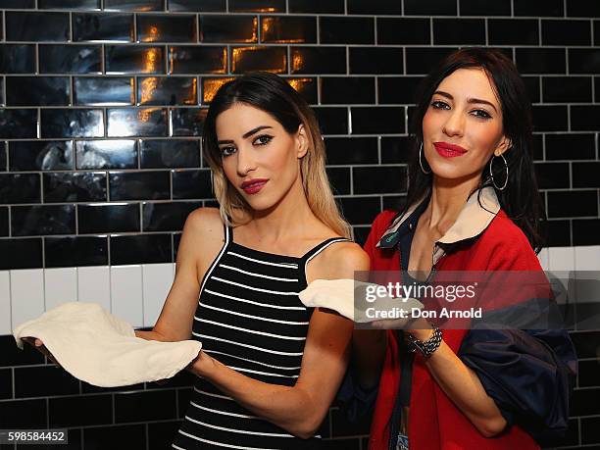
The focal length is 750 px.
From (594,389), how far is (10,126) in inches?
83.5

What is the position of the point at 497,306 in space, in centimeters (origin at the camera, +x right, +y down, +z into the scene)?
(33, 14, 127)

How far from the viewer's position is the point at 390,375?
4.70 ft

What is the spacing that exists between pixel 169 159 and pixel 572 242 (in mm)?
1408

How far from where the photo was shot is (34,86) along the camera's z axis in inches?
90.7

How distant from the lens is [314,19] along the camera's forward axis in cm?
245

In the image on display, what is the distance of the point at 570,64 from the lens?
8.57 feet

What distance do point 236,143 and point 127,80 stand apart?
967 millimetres

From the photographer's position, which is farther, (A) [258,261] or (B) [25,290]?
(B) [25,290]

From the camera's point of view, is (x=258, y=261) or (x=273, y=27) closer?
(x=258, y=261)

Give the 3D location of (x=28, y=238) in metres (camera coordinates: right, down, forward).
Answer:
(-0.83, 0.04, 2.32)

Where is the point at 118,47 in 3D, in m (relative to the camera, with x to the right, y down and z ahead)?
(-0.57, -0.55, 2.35)

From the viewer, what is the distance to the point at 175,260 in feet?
7.86

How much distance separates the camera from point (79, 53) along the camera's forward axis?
7.63ft

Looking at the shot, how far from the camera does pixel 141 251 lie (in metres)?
2.38

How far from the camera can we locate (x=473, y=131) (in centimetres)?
137

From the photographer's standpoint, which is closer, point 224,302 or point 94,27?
point 224,302

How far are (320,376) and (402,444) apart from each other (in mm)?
197

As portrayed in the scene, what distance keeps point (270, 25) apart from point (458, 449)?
1.58 m

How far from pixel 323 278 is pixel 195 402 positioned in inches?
14.6

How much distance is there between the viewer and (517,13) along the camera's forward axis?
258 centimetres
